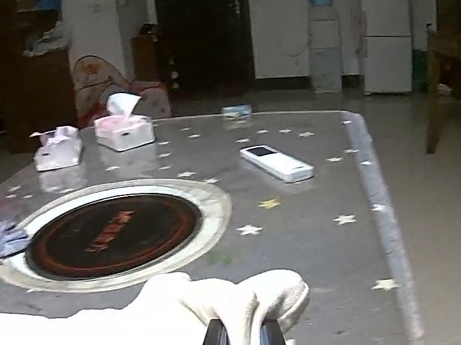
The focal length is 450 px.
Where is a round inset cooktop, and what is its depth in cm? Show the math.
Position in the image: (114, 235)
Opposite edges: (27, 255), (201, 215)
Apparent span = √((201 - 27)² + (255 - 215)²) = 179 px
Actual span ≈ 22.9 cm
Depth = focal length × actual span / apparent span = 450 × 22.9 / 179 = 57.6 cm
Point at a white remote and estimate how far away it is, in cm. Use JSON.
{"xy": [283, 167], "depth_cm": 66.3}
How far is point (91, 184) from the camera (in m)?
0.73
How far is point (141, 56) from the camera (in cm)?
422.7
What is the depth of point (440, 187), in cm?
222.3
